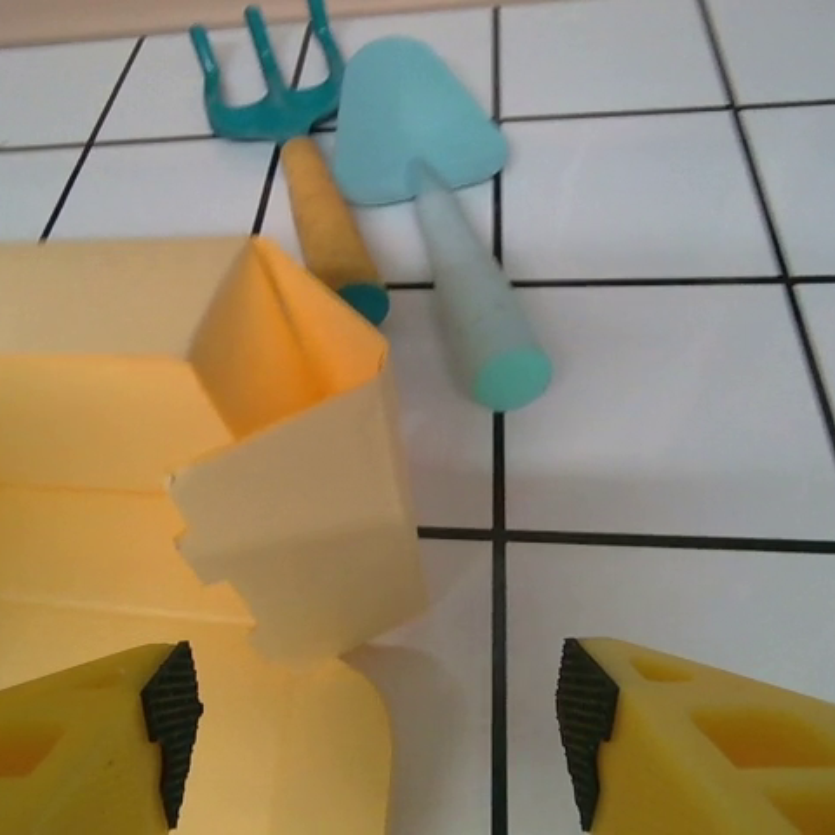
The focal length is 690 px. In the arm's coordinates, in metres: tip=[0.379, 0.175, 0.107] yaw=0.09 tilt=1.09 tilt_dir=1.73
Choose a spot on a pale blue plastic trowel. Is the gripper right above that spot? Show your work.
Pale blue plastic trowel: at (442, 228)
Going straight down, the gripper lands at: (429, 783)
Gap right in the picture ~ 0.017 m
Gap up in the picture ~ 0.172 m
Picture right, in the arm's axes = (cos(yaw), sin(yaw)) = (cos(0.09), sin(0.09)) = (0.996, 0.090)
Picture up, in the arm's axes = (-sin(yaw), cos(yaw)) = (-0.090, 0.996)
Move = gap right * picture right + gap up * picture up = 0.017 * (0.996, 0.090) + 0.172 * (-0.090, 0.996) = (0.001, 0.173) m
Target = tip + move = (0.379, 0.175) + (0.001, 0.173) = (0.380, 0.348) m
Distance to move = sqrt(0.001**2 + 0.173**2) = 0.173 m
Lined up (within 0.02 m)? 0.173 >= 0.02, so no
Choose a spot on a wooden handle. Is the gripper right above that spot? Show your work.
Wooden handle: at (303, 174)
Going straight down, the gripper lands at: (429, 783)
Gap right in the picture ~ -0.036 m
Gap up in the picture ~ 0.215 m
Picture right, in the arm's axes = (cos(yaw), sin(yaw)) = (cos(0.09), sin(0.09)) = (0.996, 0.090)
Picture up, in the arm's axes = (-sin(yaw), cos(yaw)) = (-0.090, 0.996)
Move = gap right * picture right + gap up * picture up = -0.036 * (0.996, 0.090) + 0.215 * (-0.090, 0.996) = (-0.055, 0.211) m
Target = tip + move = (0.379, 0.175) + (-0.055, 0.211) = (0.324, 0.386) m
Distance to move = sqrt((-0.055)**2 + 0.211**2) = 0.218 m
Lined up (within 0.02 m)? 0.218 >= 0.02, so no
